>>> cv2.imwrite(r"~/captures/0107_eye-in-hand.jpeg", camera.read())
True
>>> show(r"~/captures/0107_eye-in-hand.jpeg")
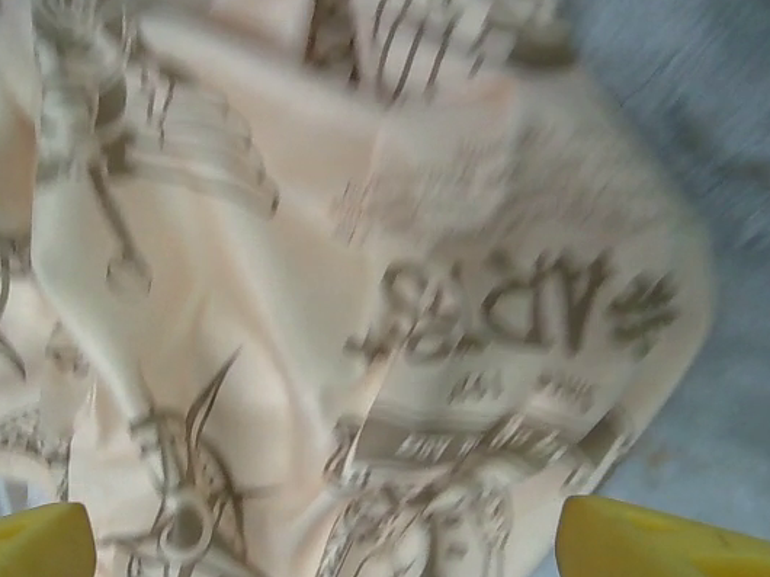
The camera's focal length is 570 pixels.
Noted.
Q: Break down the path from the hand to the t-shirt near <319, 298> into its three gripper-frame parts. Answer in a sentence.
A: Relative to the jaws and in their own frame, the t-shirt near <319, 298> is 0.1cm left, 0.3cm up and 8.6cm forward.
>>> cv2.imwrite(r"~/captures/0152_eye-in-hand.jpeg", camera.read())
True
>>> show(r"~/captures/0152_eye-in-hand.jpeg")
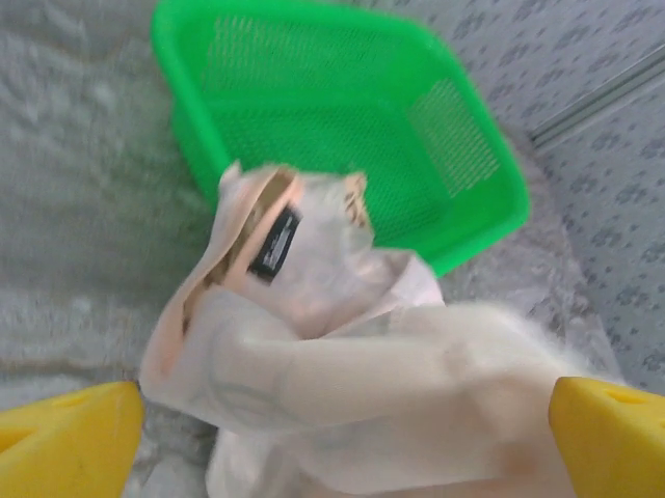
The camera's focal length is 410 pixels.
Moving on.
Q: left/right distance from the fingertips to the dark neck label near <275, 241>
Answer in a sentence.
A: For the fingers to line up with the dark neck label near <275, 241>, the hand should shift 3.8cm left.
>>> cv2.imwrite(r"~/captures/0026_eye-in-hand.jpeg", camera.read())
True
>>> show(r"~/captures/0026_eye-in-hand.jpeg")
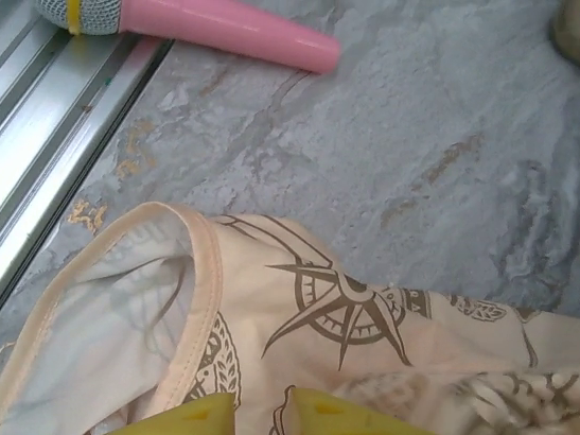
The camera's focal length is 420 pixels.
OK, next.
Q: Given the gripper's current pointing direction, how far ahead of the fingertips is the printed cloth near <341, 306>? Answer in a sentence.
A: The forward distance from the fingertips along the gripper's axis to the printed cloth near <341, 306> is 10.7cm.
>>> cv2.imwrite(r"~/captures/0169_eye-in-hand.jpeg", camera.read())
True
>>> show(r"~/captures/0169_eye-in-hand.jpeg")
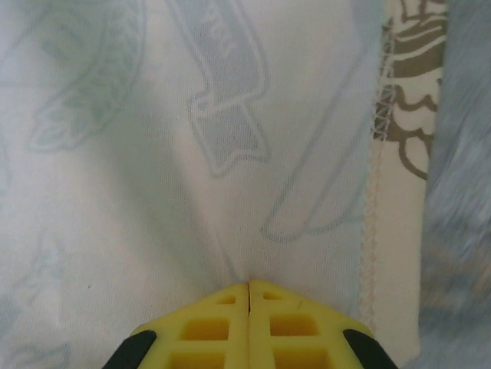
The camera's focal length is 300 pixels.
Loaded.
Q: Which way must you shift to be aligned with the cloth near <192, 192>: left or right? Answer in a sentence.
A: To reach the cloth near <192, 192>, the hand has to go left.
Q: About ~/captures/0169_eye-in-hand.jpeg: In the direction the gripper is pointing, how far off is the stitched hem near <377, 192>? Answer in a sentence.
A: The approach depth from the fingertips to the stitched hem near <377, 192> is about 0.7cm.
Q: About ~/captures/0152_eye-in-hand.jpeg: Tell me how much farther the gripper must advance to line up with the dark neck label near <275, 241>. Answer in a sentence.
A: The forward offset of the dark neck label near <275, 241> from the gripper's fingertips along the approach axis is 14.4cm.
